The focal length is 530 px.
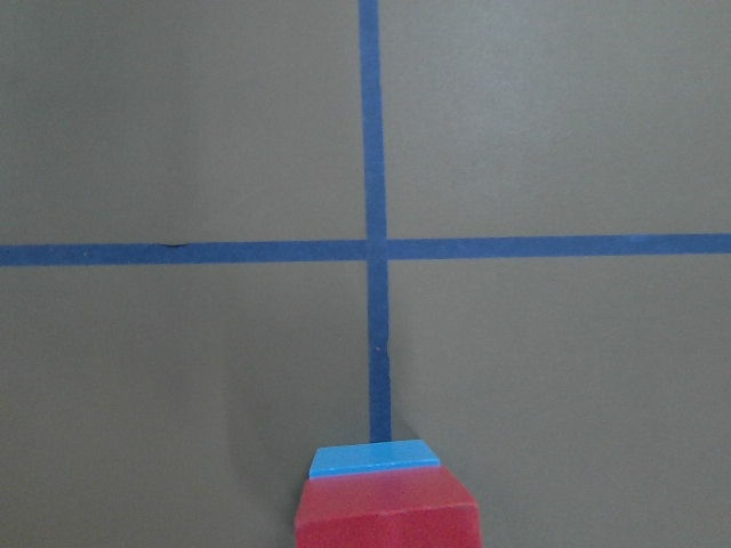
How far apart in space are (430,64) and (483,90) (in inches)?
1.18

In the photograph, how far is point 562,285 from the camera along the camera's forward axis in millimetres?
254

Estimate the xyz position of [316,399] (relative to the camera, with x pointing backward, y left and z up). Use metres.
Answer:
(-0.244, 0.022, -0.057)

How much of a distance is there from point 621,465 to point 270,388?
16.6 centimetres

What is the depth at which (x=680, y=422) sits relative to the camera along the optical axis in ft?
0.811

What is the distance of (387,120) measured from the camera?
0.862ft

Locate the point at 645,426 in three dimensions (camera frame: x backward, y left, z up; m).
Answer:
(-0.246, -0.131, -0.070)

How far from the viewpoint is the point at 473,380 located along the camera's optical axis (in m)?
0.247

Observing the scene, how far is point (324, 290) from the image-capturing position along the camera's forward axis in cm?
25.1

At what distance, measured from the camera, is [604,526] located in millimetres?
240

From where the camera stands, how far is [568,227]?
25.8 centimetres

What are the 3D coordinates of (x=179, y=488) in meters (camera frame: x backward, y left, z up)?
(-0.237, 0.083, -0.095)

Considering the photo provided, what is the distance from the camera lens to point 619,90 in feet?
0.879

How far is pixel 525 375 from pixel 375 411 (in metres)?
0.072

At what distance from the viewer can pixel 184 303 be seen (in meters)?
0.248

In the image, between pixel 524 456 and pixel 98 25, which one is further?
pixel 98 25

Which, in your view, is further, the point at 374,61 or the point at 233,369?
the point at 374,61

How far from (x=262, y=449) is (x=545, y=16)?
25.6cm

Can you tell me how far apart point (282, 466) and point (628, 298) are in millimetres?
181

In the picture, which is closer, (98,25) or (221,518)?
(221,518)

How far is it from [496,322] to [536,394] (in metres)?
0.038
